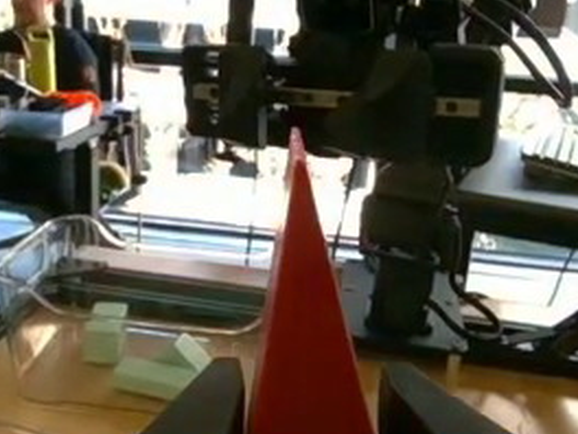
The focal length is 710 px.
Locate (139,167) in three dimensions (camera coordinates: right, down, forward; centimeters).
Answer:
(-69.6, -22.3, 325.3)

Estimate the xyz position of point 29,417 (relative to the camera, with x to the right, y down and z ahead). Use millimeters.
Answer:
(-204, 157, 532)

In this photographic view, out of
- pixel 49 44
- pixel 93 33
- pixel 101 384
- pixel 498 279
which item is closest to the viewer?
pixel 101 384

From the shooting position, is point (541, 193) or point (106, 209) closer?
point (541, 193)

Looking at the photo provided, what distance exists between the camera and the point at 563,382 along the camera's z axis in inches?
26.50

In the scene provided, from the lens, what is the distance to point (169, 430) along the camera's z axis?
77mm

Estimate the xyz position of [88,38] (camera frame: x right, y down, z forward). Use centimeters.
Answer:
(-79.0, -69.6, 278.8)

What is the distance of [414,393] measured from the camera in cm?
9.1

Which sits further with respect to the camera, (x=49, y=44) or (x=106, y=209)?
(x=106, y=209)

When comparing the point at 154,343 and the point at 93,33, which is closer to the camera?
the point at 154,343

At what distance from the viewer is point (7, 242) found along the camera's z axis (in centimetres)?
325.5

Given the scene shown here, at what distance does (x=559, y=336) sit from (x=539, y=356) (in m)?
0.026

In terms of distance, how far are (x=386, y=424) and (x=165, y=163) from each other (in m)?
3.359

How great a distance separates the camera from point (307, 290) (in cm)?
9.8

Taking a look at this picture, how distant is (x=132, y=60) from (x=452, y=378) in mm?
2928

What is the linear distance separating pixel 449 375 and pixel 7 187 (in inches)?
83.27

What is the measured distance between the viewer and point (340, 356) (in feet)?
0.300

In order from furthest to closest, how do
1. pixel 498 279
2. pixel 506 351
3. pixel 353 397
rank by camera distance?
pixel 498 279, pixel 506 351, pixel 353 397

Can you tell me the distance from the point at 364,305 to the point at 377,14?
37.5 cm

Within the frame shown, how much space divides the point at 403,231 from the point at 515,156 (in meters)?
0.720

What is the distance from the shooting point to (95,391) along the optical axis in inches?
22.52

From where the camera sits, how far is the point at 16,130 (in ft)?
6.365

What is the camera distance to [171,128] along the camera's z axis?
3.346m
